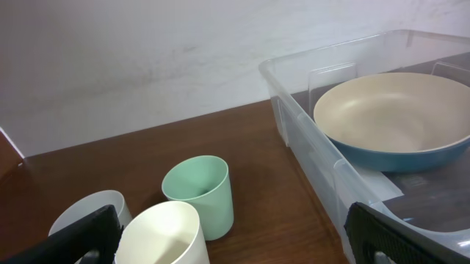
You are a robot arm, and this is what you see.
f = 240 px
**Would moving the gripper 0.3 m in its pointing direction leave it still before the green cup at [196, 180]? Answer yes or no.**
no

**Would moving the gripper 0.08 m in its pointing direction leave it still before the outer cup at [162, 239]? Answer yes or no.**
yes

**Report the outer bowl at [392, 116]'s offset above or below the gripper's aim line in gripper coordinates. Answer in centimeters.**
down: 7 cm

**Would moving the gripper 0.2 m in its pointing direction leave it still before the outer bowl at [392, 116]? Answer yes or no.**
yes

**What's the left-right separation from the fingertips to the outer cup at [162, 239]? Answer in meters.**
left: 0.08 m

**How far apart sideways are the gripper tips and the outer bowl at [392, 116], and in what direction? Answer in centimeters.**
right: 26 cm

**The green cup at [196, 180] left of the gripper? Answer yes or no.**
yes

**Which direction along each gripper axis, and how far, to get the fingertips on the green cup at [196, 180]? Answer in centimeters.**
left: 5 cm, then down: 13 cm, then forward: 19 cm

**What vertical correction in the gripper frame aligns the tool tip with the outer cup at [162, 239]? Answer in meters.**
down: 0.14 m

